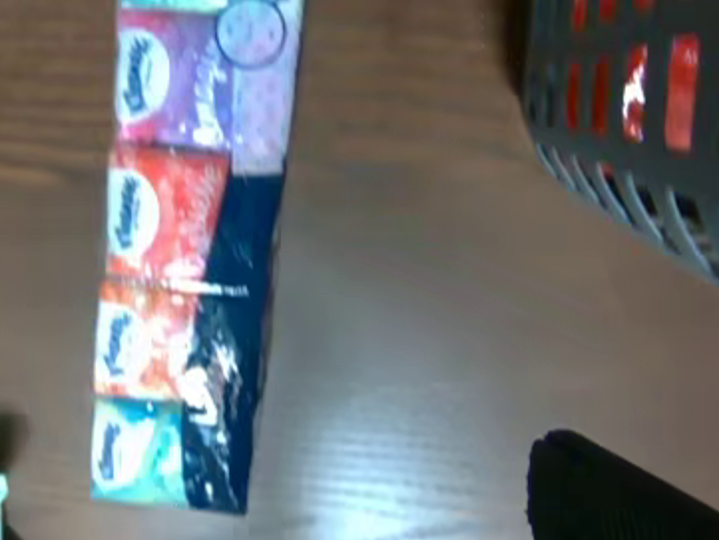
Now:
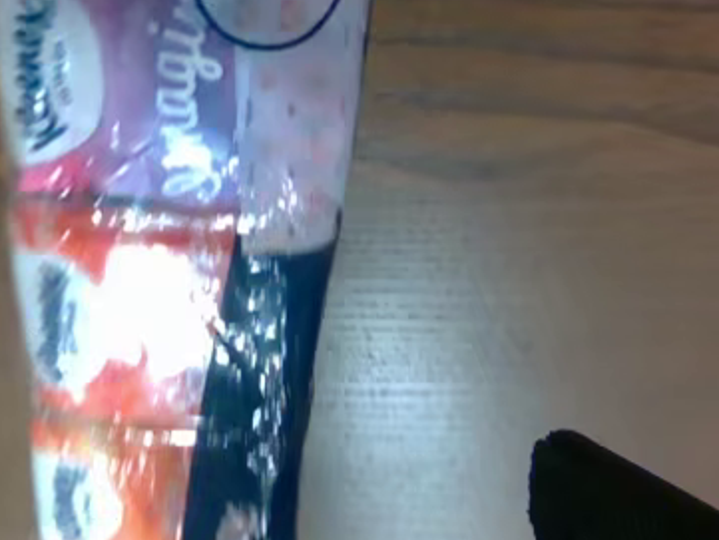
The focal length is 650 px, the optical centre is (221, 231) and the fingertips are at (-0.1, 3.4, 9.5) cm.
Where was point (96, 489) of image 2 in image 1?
[137, 330]
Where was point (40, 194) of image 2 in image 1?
[128, 140]
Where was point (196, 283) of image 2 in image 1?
[207, 190]
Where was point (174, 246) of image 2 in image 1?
[197, 168]
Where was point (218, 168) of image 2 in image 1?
[222, 127]
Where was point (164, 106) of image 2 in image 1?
[198, 93]
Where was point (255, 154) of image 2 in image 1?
[241, 120]
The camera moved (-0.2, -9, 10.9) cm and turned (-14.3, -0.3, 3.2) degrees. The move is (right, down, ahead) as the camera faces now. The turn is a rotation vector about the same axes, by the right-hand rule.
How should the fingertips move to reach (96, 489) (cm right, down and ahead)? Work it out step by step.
Same point in image 1: (137, 330)
Lens distortion: small
Without the rotation = (137, 330) rotated by (14.3, 0.3, -3.2) degrees = (142, 171)
Parallax in y = 171 - 489 = -318 px
Pixels from centre = 171 - 231 = -60 px
Depth = (focal length × move down - pixels from centre × move ahead) / parallax = (650 × (-9) - (-60) × 10.9) / (-318) = (-5850 - (-654)) / (-318) = -5196 / (-318) = 16.3 cm
Right of the camera = (x - centre x) × depth / focal length = (96 - 221) × 16.3 / 650 = -3.1 cm
Down from the camera = (y - centre y) × depth / focal length = (489 - 231) × 16.3 / 650 = 6.5 cm
Offset = (right, down, depth) - fingertips = (-3.1, 6.5, 16.3) - (-0.1, 3.4, 9.5) = (-3.0, 3.1, 6.8) cm
Between the fingers? no
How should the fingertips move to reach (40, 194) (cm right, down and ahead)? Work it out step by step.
Same point in image 1: (128, 140)
Lens distortion: small
Without the rotation = (128, 140) rotated by (14.3, 0.3, -3.2) degrees = (115, -29)
Parallax in y = -29 - 194 = -223 px
Pixels from centre = -29 - 231 = -260 px
Depth = (focal length × move down - pixels from centre × move ahead) / parallax = (650 × (-9) - (-260) × 10.9) / (-223) = (-5850 - (-2834)) / (-223) = -3016 / (-223) = 13.5 cm
Right of the camera = (x - centre x) × depth / focal length = (40 - 221) × 13.5 / 650 = -3.8 cm
Down from the camera = (y - centre y) × depth / focal length = (194 - 231) × 13.5 / 650 = -0.8 cm
Offset = (right, down, depth) - fingertips = (-3.8, -0.8, 13.5) - (-0.1, 3.4, 9.5) = (-3.7, -4.2, 4.0) cm
Between the fingers? no
